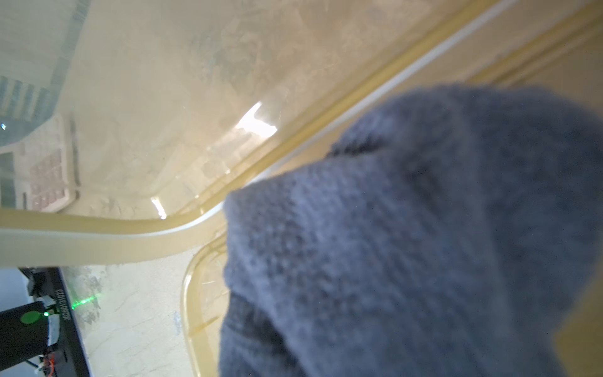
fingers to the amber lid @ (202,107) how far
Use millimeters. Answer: 157 millimeters
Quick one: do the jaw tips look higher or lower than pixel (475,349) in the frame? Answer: higher
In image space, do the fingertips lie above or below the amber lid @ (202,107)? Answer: below
